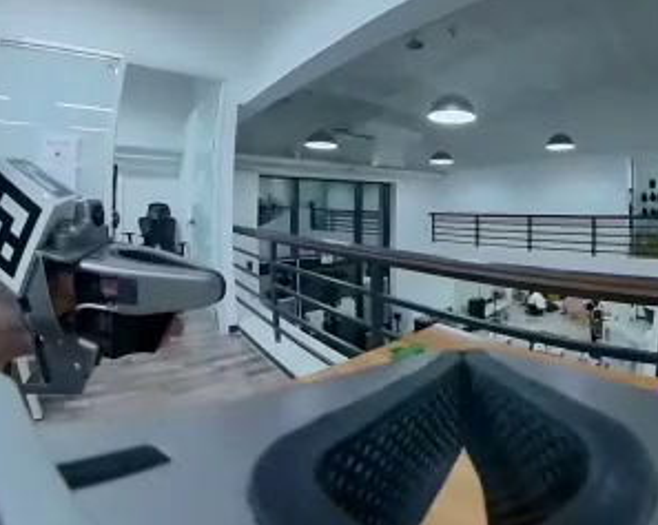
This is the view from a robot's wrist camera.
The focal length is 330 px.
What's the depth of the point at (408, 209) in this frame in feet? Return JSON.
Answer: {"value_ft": 24.7}
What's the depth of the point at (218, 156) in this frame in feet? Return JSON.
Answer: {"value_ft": 10.1}
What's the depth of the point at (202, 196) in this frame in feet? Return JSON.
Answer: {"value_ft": 11.5}
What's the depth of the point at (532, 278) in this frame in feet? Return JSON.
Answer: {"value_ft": 3.1}
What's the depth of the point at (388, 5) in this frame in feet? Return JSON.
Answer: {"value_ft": 4.2}
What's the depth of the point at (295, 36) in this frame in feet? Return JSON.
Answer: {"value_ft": 7.0}
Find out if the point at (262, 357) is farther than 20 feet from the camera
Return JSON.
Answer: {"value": false}
